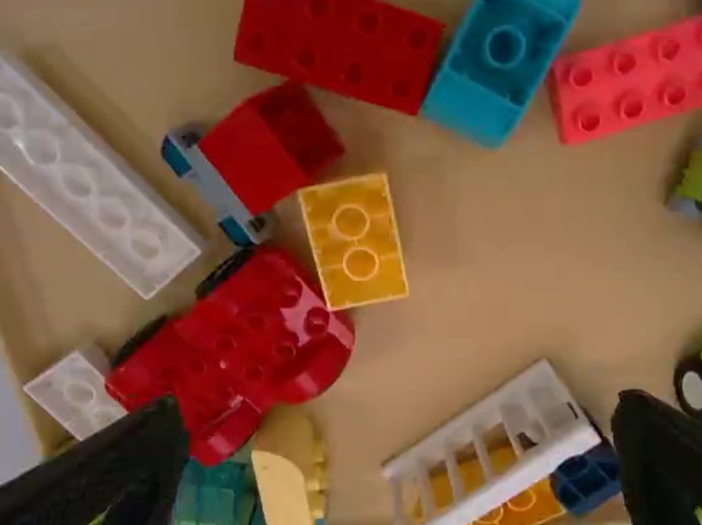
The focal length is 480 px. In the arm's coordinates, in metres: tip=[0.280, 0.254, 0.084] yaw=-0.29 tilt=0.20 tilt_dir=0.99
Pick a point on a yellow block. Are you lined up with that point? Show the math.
Yellow block: at (354, 243)
Where the gripper would land: (387, 273)
Gap right in the picture ≈ -0.012 m
Gap up in the picture ≈ 0.012 m
Picture right, in the arm's axes = (cos(yaw), sin(yaw)) = (cos(-0.29), sin(-0.29)) = (0.958, -0.286)
Picture up, in the arm's axes = (-sin(yaw), cos(yaw)) = (0.286, 0.958)
Move = gap right · picture right + gap up · picture up = -0.012 · (0.958, -0.286) + 0.012 · (0.286, 0.958) = (-0.008, 0.015) m
Target = tip + move = (0.280, 0.254) + (-0.008, 0.015) = (0.272, 0.269) m
Distance to move = √((-0.008)² + 0.015²) = 0.017 m
Lined up (within 0.02 m)? 0.017 < 0.02, so yes
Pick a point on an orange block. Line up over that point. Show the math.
Orange block: at (517, 508)
Where the gripper would land: (387, 273)
Gap right in the picture ≈ 0.059 m
Gap up in the picture ≈ -0.116 m
Picture right, in the arm's axes = (cos(yaw), sin(yaw)) = (cos(-0.29), sin(-0.29)) = (0.958, -0.286)
Picture up, in the arm's axes = (-sin(yaw), cos(yaw)) = (0.286, 0.958)
Move = gap right · picture right + gap up · picture up = 0.059 · (0.958, -0.286) + (-0.116) · (0.286, 0.958) = (0.023, -0.128) m
Target = tip + move = (0.280, 0.254) + (0.023, -0.128) = (0.303, 0.126) m
Distance to move = √(0.023² + (-0.128)²) = 0.130 m
Lined up already (within 0.02 m)? 0.130 ≥ 0.02, so no
